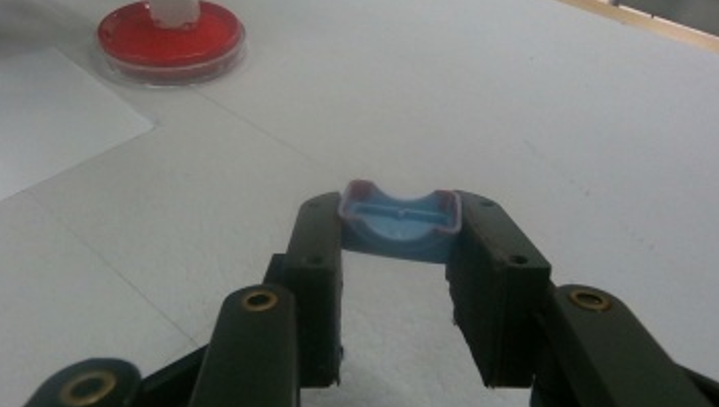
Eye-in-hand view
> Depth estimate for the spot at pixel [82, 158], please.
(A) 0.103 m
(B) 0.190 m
B
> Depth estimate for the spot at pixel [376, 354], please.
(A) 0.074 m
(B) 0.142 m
B
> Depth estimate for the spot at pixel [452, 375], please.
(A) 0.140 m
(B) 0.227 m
A
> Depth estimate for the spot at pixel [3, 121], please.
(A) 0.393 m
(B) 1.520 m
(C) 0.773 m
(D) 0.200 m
D
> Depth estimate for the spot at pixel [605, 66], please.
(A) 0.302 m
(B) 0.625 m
A
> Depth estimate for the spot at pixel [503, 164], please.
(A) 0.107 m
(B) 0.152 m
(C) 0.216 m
C
